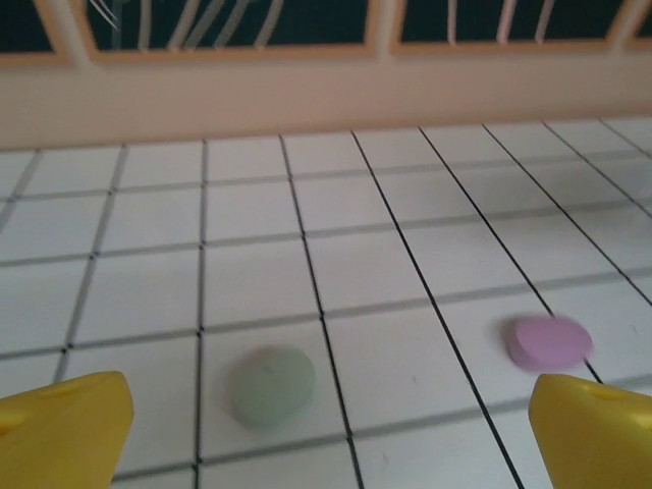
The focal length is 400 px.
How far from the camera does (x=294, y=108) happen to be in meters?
0.531

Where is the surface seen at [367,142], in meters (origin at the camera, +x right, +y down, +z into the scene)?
(0.058, -0.141, 0.545)

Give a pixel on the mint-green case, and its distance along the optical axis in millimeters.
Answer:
[271,384], 266 millimeters

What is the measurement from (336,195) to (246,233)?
4.56 inches

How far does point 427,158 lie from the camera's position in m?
0.522

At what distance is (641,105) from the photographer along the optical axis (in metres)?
0.649

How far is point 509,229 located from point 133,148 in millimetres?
460

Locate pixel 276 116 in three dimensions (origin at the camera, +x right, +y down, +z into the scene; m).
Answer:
(-0.063, -0.173, 0.534)

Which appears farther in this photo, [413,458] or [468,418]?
[468,418]

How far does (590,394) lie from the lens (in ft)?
0.255

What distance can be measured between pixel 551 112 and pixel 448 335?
476mm

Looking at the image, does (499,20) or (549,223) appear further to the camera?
(499,20)

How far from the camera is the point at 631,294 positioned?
371 mm

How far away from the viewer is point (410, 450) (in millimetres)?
265

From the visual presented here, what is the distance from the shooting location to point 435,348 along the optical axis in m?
0.321

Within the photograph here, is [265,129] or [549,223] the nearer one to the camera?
[549,223]

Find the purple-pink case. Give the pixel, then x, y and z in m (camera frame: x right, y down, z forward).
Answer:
[551,341], at (0.176, 0.073, 0.308)

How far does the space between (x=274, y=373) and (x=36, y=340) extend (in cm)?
19.5

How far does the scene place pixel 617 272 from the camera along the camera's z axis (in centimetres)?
39.1
